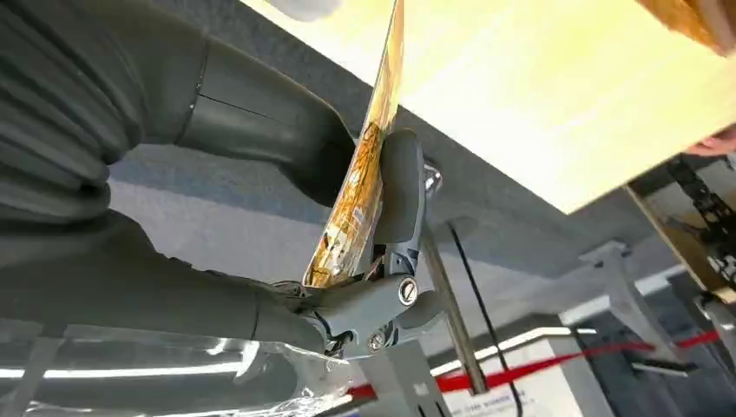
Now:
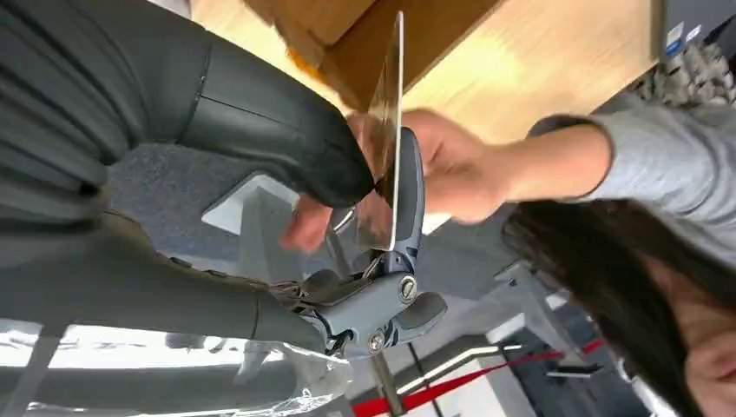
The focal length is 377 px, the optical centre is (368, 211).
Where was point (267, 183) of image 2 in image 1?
hidden
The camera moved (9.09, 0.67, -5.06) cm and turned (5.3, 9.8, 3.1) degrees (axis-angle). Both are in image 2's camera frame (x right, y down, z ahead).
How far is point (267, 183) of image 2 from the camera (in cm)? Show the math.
Same point in image 1: hidden, so can't triangulate
Depth ≈ 149.3 cm
